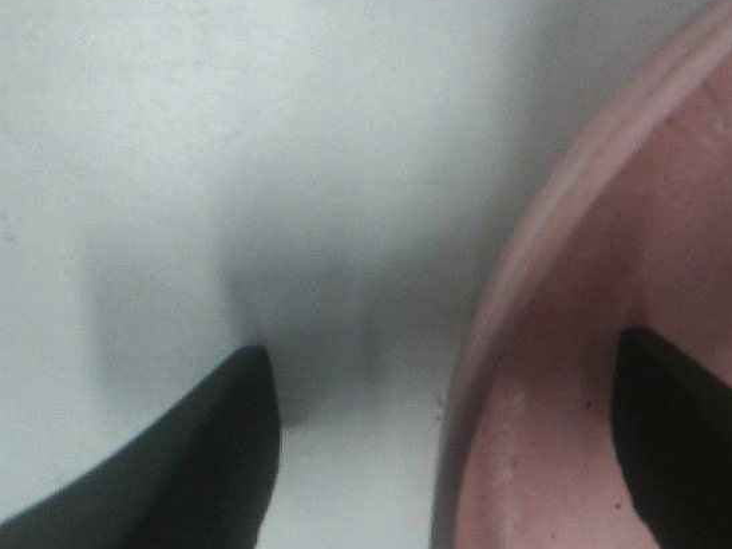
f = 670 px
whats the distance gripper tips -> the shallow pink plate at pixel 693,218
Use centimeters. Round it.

5 cm

